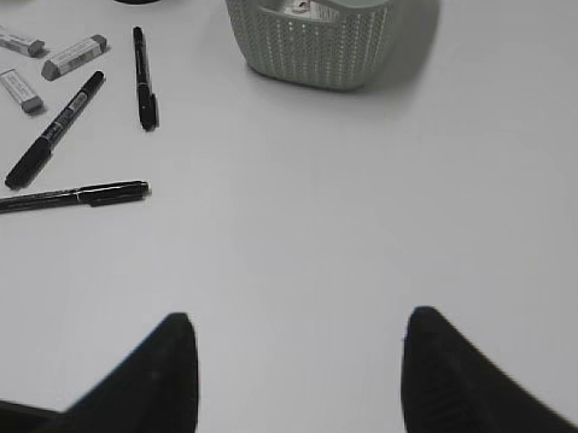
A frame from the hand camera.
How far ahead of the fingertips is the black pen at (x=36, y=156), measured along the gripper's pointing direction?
13.5 in.
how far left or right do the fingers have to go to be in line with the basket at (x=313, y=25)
0.6 in right or so.
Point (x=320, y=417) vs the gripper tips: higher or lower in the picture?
Point (x=320, y=417) is lower in the picture.
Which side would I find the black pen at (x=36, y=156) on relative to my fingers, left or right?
Hmm, left.
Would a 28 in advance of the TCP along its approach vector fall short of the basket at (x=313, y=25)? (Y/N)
N
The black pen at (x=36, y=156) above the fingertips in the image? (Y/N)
Y.
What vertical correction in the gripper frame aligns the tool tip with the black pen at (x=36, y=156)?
Go 2.4 in down.
